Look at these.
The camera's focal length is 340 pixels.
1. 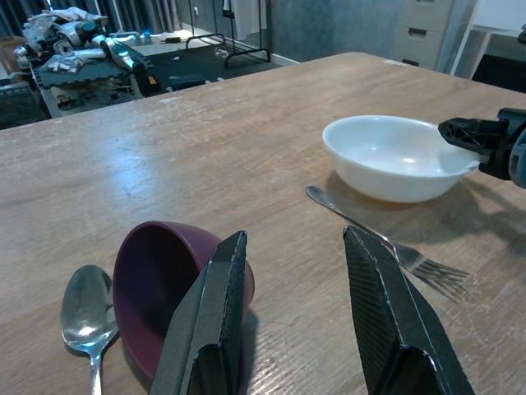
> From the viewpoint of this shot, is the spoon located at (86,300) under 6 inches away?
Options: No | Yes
No
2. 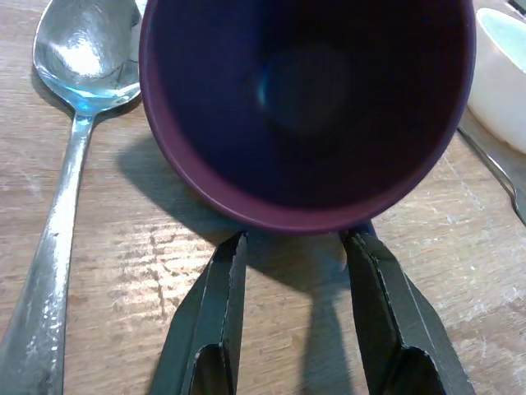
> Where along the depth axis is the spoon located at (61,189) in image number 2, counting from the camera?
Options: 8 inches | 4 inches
4 inches
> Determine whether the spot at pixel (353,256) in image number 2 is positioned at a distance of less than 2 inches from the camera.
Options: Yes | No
No
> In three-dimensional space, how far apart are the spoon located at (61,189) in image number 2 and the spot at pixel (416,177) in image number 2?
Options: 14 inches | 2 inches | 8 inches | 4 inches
4 inches
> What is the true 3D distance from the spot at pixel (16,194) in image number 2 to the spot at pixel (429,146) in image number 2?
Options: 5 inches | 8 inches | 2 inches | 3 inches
5 inches
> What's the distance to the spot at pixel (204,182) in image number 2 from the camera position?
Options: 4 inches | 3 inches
4 inches
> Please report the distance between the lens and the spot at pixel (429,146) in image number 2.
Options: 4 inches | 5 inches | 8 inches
4 inches
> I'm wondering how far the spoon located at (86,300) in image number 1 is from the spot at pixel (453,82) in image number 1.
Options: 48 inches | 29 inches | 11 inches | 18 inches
29 inches
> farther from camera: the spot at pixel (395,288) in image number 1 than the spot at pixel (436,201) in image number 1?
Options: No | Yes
No
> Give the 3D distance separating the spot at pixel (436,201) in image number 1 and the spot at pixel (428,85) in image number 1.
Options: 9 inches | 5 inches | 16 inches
16 inches
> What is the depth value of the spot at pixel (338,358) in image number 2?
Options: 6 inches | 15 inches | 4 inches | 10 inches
4 inches
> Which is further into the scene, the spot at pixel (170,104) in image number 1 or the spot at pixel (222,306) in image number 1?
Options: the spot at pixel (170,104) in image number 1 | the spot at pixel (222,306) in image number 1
the spot at pixel (170,104) in image number 1
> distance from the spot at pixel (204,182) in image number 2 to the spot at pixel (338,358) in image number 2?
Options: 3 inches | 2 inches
3 inches
